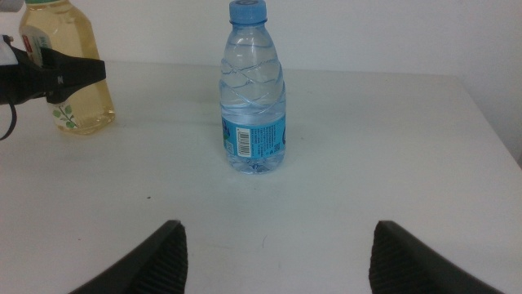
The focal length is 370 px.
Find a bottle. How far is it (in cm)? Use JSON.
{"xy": [250, 82], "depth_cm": 33.2}
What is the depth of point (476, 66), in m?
0.595
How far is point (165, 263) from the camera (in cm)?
9.5
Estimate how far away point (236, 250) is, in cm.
31.0
